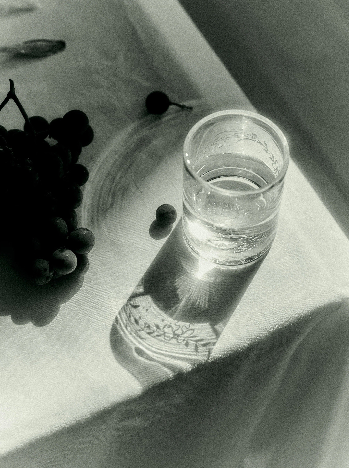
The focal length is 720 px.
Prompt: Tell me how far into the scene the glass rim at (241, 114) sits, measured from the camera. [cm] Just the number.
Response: 50.7

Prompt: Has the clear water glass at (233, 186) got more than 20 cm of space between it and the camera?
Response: yes

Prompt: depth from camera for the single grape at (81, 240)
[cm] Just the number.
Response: 49.4

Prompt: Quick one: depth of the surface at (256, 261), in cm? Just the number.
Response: 52.1

